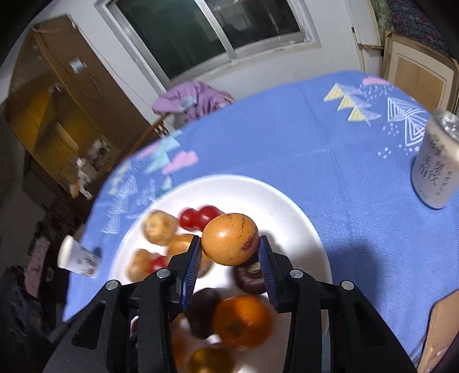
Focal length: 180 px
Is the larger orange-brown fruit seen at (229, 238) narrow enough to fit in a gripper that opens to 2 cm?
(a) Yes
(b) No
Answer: b
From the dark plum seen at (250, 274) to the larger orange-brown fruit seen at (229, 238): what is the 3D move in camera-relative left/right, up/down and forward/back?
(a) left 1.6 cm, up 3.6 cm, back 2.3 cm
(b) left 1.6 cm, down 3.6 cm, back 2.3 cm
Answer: a
